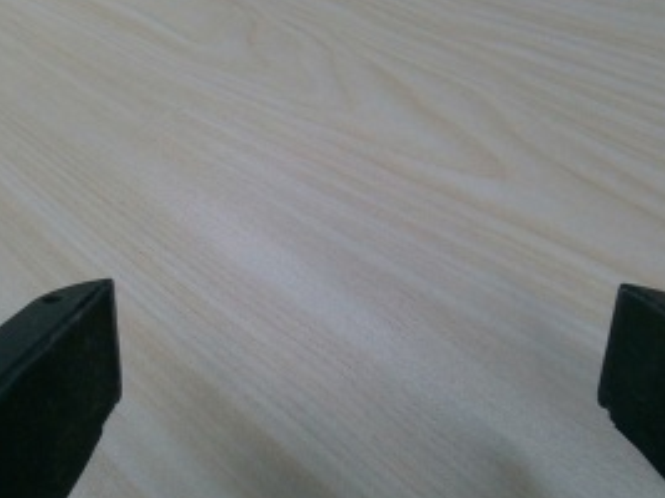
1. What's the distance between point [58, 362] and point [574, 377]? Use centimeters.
11.3 centimeters
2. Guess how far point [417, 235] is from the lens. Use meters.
0.156 meters
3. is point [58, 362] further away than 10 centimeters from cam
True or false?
False
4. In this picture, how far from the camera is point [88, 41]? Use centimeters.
21.5 centimeters
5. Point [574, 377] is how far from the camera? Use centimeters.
13.1 centimeters
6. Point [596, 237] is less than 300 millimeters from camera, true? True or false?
True
